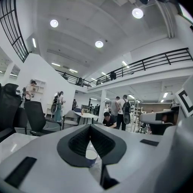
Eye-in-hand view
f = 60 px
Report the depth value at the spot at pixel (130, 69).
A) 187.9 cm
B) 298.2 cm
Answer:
B)
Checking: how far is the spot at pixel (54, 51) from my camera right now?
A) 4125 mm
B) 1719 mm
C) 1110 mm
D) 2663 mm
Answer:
A)
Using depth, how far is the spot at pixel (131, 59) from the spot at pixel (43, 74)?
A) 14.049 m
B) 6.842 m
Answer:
B)
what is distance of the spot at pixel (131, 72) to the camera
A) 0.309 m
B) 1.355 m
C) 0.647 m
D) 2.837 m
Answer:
D)
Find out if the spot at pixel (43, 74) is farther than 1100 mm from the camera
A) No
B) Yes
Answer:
B)
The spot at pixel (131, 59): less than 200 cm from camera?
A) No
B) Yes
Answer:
A)
